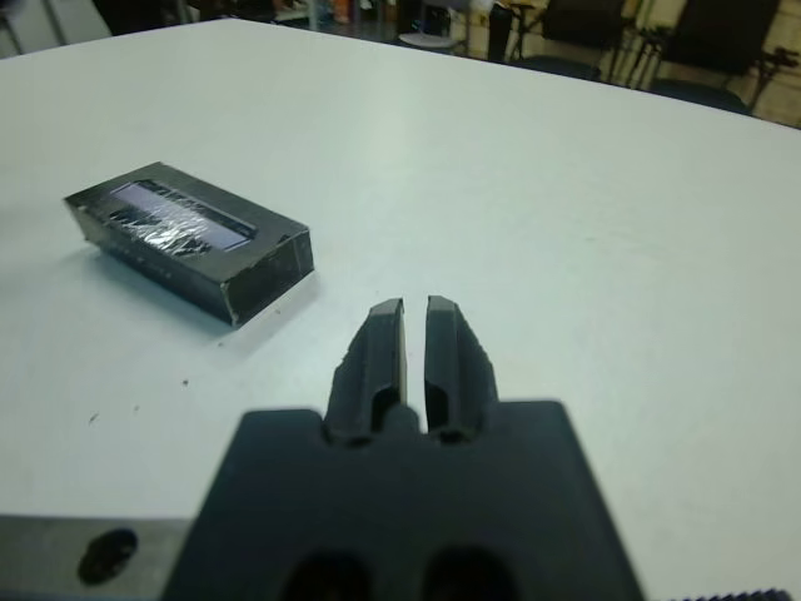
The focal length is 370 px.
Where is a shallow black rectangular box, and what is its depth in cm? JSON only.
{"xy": [227, 253], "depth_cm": 16.8}
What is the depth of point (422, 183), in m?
0.275
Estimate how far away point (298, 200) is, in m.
0.247
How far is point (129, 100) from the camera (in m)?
0.374
